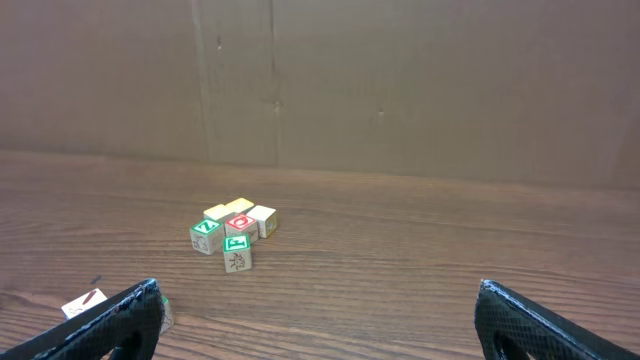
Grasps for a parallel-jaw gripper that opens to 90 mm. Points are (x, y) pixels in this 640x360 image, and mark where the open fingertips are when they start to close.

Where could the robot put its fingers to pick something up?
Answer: [[216, 262], [259, 256]]

